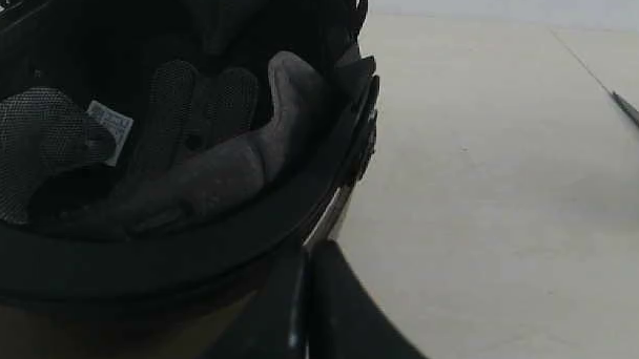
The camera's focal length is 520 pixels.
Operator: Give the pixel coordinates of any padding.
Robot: (192, 146)
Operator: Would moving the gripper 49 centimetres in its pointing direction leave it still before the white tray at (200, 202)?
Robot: not in view
